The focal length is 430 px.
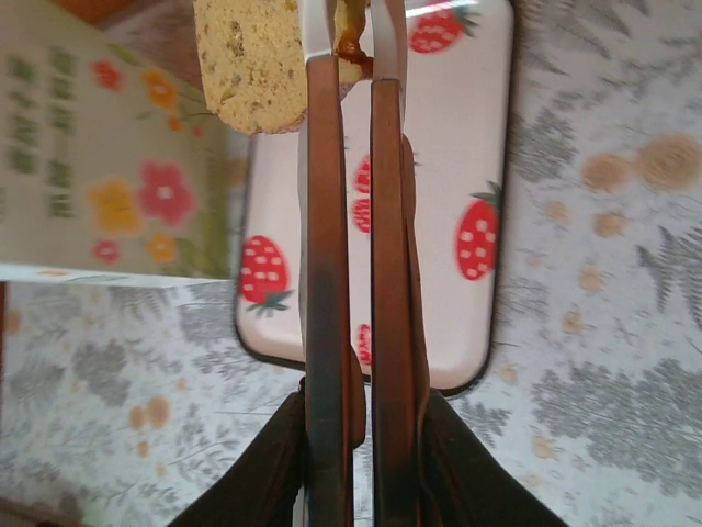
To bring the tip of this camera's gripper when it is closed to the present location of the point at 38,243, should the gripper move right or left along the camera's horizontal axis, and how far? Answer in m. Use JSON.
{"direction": "left", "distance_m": 0.226}

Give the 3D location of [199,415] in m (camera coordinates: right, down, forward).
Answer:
(-0.176, 0.169, 0.487)

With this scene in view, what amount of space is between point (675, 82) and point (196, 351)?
1.670 ft

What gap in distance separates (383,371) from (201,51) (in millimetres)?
168

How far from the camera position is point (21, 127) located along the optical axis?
29.6 cm

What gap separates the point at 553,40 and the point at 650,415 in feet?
0.96

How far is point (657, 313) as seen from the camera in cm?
29.5

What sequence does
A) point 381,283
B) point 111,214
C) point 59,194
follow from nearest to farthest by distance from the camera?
point 381,283 < point 59,194 < point 111,214

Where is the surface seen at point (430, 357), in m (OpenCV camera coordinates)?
(0.066, 0.076, 0.362)

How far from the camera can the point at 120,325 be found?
56.4 cm

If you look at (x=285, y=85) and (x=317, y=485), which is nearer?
(x=317, y=485)

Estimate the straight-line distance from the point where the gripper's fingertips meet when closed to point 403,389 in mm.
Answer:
20

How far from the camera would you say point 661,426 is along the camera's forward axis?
0.29 meters

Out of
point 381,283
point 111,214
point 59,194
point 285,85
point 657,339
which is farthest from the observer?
point 111,214

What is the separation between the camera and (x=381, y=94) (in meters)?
0.10

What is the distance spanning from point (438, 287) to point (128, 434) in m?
0.44

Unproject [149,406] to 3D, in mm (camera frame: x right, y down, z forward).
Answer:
(-251, 172, 525)

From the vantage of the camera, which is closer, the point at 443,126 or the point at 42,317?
the point at 443,126

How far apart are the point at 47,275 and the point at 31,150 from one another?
10.0 centimetres

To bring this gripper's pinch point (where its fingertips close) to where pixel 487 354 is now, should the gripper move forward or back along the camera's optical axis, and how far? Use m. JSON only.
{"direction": "forward", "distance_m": 0.240}

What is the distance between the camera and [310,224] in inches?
3.52

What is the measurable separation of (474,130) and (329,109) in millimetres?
299

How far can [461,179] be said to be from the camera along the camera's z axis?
14.35 inches

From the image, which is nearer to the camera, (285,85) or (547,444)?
(285,85)

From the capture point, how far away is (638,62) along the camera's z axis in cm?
31.3

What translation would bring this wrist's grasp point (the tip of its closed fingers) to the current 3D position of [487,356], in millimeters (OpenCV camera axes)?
(104, 38, 240)

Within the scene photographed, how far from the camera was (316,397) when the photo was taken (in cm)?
7.9
